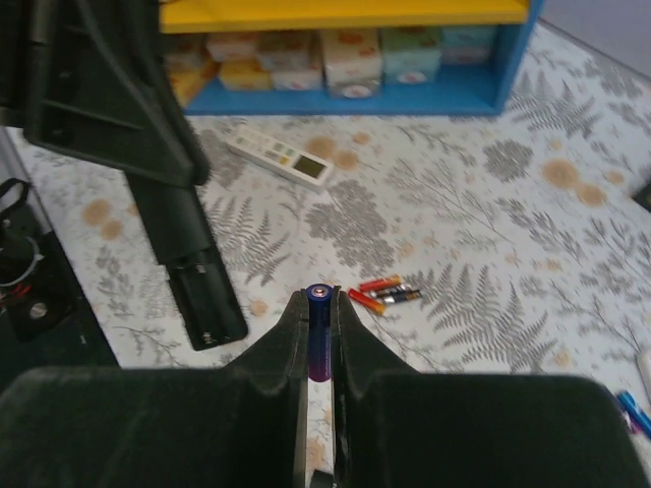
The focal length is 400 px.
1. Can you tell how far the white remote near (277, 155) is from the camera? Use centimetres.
49
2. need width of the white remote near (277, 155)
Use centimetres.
4
